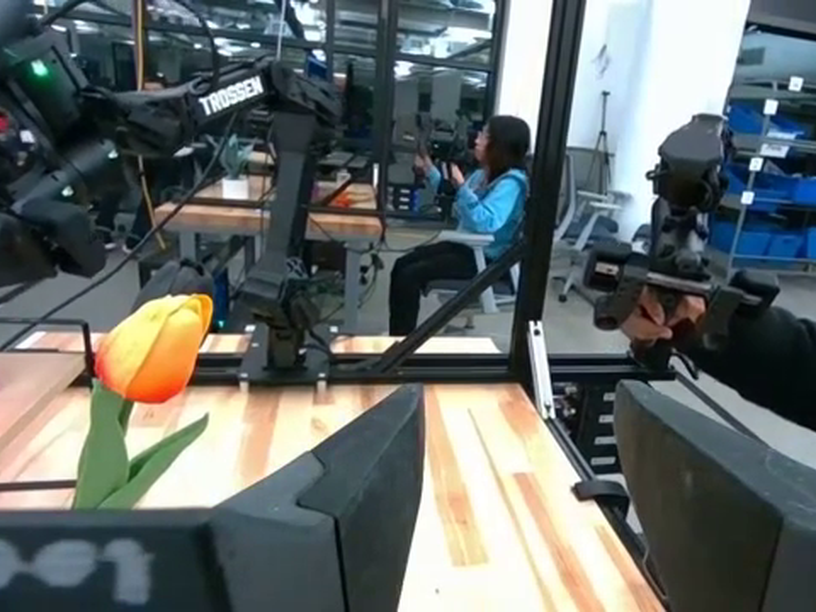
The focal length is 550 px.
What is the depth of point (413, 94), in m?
4.64
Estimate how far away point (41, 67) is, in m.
0.44
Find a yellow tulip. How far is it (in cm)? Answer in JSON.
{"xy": [148, 351], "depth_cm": 20.2}
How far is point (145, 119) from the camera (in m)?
0.51
